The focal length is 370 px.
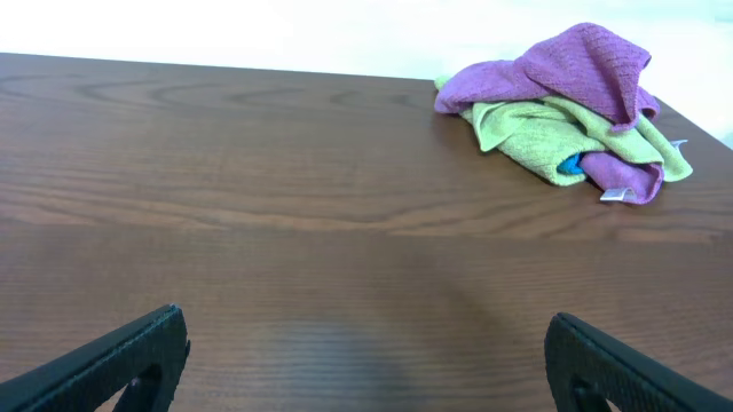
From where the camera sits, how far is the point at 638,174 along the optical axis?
1.235 feet

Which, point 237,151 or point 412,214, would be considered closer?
point 412,214

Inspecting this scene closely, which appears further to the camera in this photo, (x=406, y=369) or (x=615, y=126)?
(x=615, y=126)

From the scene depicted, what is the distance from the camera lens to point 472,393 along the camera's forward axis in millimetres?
233

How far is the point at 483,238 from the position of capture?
0.337 meters

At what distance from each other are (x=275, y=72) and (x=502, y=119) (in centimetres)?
34.7

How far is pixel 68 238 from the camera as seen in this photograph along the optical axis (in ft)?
0.974

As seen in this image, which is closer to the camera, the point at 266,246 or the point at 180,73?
the point at 266,246

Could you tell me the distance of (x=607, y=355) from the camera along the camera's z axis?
72mm

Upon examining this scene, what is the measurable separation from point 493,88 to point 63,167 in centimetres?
46.4

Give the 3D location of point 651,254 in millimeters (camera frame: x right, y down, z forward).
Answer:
(266, 47, 340)

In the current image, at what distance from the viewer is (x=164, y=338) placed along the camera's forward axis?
0.086 meters

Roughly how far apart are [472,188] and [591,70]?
0.556 feet

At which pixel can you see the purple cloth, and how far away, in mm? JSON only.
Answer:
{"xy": [578, 69], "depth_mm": 384}

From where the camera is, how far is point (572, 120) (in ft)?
1.330

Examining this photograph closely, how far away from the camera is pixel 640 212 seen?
38.5cm

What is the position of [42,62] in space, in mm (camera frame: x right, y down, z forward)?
(-460, -203, 528)

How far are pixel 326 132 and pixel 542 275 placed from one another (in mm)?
282
